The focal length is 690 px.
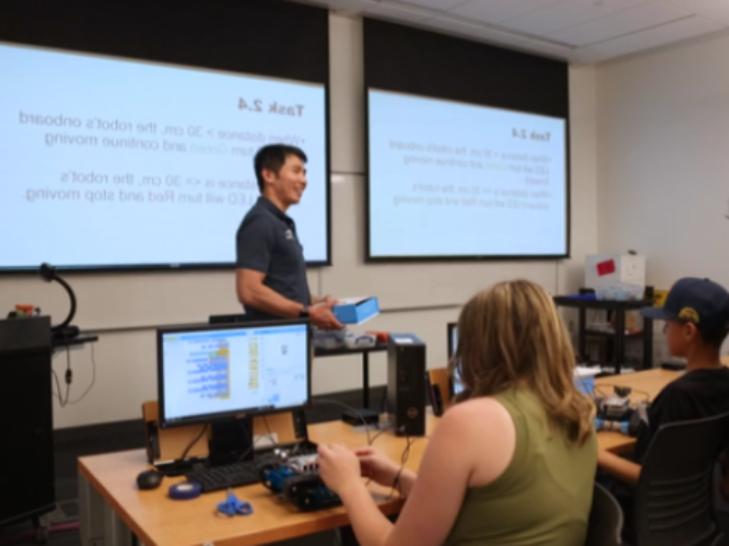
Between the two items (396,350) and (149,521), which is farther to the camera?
(396,350)

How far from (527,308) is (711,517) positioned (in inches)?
45.4

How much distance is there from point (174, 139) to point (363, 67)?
164 cm

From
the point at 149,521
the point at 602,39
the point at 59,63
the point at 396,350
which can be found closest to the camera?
the point at 149,521

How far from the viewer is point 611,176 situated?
681cm

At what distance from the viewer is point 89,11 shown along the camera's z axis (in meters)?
4.14

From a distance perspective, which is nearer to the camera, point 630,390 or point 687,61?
point 630,390

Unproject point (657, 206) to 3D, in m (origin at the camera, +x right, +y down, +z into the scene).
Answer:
(2.70, -0.61, 6.39)

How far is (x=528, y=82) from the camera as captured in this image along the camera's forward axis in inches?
248

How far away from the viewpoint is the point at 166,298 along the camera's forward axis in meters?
4.49

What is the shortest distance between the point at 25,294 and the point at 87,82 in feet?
4.32

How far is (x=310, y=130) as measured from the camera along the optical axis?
197 inches

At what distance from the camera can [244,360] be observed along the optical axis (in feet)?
6.41

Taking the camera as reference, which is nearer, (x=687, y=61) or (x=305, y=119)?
(x=305, y=119)

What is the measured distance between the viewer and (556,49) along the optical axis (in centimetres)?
616

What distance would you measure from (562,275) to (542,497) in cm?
569

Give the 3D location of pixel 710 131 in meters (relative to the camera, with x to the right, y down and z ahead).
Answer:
(2.97, -1.22, 5.97)

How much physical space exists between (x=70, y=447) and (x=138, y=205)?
153 cm

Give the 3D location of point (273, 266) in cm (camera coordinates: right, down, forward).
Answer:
(-37, -3, 280)

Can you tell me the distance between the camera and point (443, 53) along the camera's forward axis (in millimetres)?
5715

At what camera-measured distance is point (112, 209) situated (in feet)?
13.9

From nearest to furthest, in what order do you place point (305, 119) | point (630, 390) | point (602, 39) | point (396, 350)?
point (396, 350), point (630, 390), point (305, 119), point (602, 39)

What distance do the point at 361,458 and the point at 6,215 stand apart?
307 centimetres
